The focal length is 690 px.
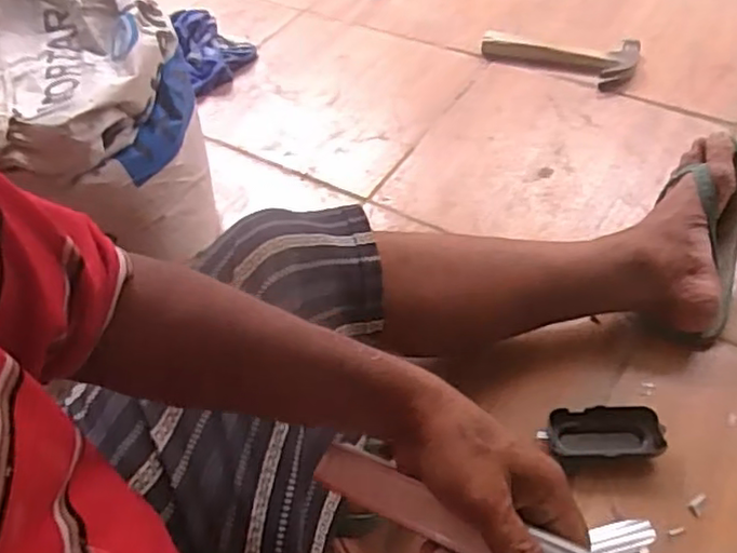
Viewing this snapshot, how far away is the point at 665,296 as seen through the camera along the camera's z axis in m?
0.731

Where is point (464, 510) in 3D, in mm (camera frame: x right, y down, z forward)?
(56, 136, 401)

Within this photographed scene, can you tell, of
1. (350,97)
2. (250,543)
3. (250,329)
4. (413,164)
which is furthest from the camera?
(350,97)

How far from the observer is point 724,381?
2.437ft

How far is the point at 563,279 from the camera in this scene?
741 mm

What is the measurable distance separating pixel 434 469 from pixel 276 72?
933mm

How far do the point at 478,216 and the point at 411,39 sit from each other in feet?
1.550

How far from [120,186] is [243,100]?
18.96 inches

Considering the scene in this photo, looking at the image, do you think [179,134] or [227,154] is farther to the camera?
[227,154]

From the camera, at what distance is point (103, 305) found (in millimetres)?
413

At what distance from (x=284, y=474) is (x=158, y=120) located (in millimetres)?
414

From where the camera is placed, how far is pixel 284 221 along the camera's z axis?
65.9 cm

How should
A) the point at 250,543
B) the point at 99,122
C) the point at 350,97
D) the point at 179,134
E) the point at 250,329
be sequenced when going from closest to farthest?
1. the point at 250,329
2. the point at 250,543
3. the point at 99,122
4. the point at 179,134
5. the point at 350,97

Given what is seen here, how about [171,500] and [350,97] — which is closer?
[171,500]

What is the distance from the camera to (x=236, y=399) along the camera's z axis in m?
0.456

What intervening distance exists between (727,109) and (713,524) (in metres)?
0.642

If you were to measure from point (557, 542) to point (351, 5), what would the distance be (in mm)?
1170

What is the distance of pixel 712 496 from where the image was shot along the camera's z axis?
0.667 meters

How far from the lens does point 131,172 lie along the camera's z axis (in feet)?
2.369

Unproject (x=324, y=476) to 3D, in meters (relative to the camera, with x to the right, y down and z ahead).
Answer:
(-0.030, 0.137, 0.473)

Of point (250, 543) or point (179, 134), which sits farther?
point (179, 134)

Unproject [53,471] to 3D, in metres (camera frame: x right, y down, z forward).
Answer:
(-0.158, 0.098, 0.347)

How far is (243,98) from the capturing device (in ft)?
3.772
